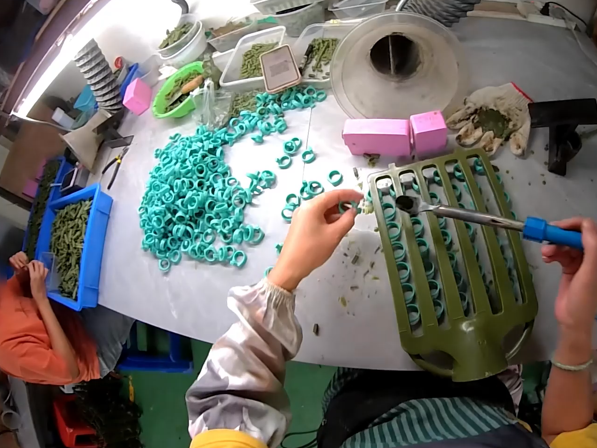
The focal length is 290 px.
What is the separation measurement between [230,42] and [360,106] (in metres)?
0.590

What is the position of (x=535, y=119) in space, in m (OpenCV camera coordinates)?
(0.401, -0.182, 0.346)

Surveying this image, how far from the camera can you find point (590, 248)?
16.3 cm

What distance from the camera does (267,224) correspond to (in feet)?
1.746

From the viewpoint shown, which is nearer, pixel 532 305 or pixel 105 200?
pixel 532 305

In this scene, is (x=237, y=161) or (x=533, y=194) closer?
(x=533, y=194)

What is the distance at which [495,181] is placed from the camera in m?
0.360

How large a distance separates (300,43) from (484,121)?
477 mm

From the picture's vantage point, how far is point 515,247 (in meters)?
0.316

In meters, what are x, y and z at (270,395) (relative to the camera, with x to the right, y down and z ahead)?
(-0.043, 0.218, 0.321)

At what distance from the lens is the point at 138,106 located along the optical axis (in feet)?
2.722

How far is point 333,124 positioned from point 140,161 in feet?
1.975

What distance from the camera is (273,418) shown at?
0.295 m

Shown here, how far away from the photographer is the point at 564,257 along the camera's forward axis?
0.211 m

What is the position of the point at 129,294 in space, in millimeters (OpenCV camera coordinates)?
(-433, 176, 626)

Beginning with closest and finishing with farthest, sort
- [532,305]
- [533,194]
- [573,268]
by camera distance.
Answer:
[573,268]
[532,305]
[533,194]

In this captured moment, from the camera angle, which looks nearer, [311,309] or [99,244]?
[311,309]

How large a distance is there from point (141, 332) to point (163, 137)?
53.82 inches

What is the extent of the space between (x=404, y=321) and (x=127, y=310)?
25.19 inches

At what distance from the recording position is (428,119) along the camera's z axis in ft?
1.305

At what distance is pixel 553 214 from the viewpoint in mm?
338

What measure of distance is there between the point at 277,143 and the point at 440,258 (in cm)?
39.0

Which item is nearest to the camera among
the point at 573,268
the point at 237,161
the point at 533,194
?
the point at 573,268
